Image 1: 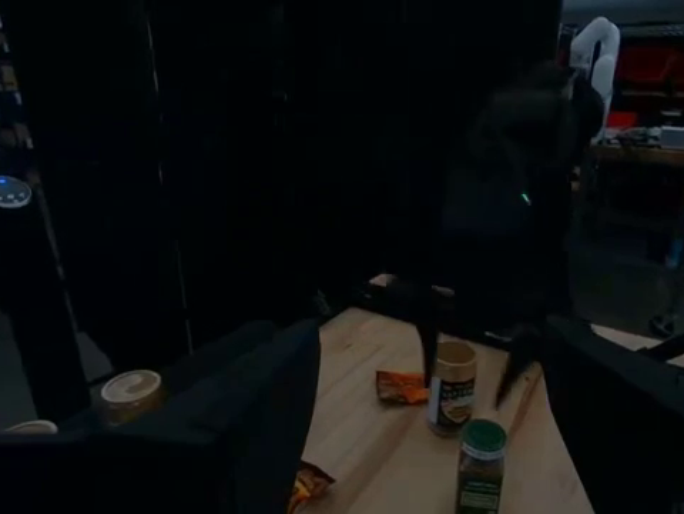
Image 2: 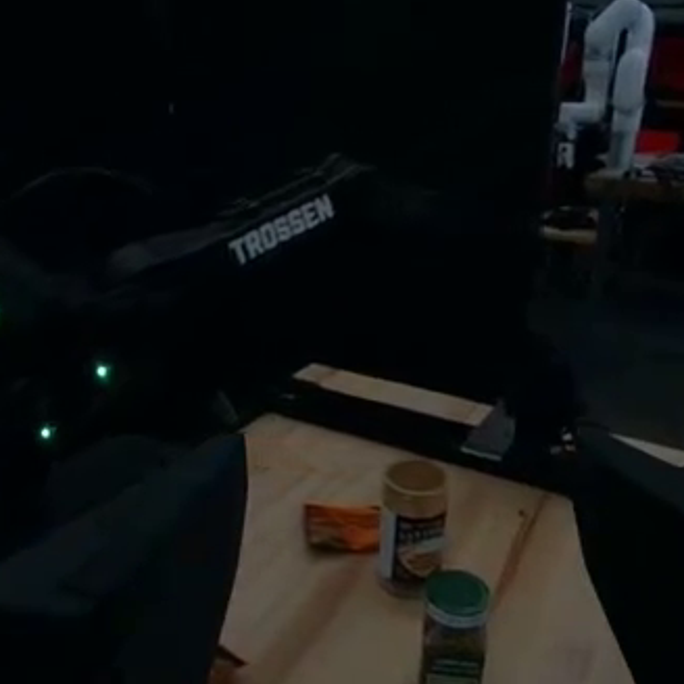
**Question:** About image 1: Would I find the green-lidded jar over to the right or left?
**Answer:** right

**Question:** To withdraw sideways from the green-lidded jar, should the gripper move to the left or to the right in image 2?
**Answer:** left

